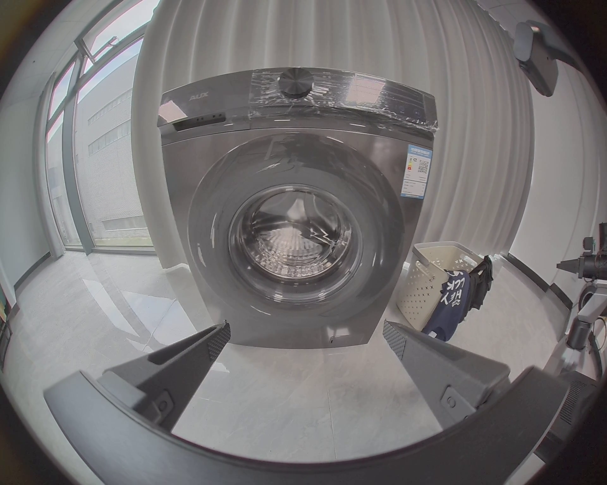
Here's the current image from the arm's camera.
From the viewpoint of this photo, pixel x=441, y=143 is 0.71 m away.
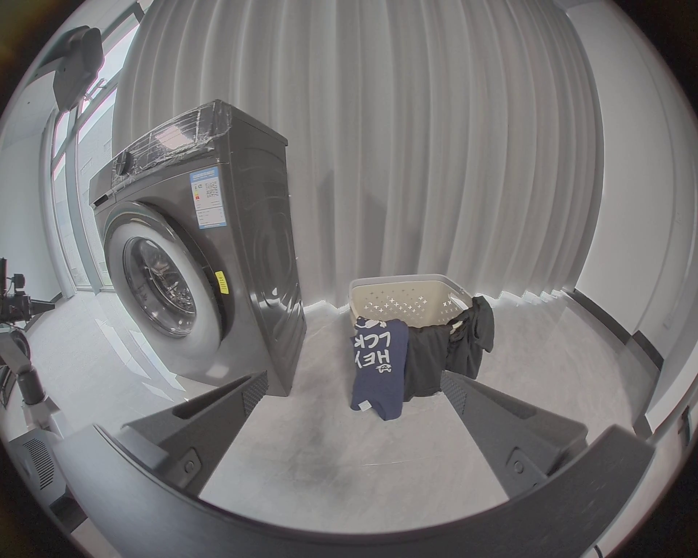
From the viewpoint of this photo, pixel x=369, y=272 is 1.02 m away.
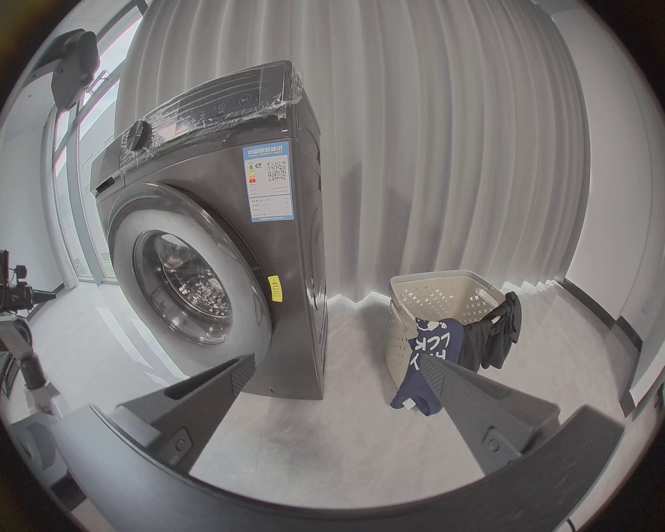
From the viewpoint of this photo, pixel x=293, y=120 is 0.20 m away.
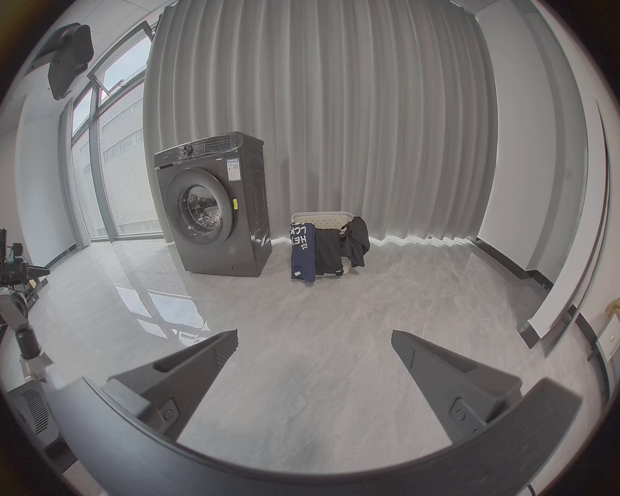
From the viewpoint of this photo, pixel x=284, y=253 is 1.35 m away.
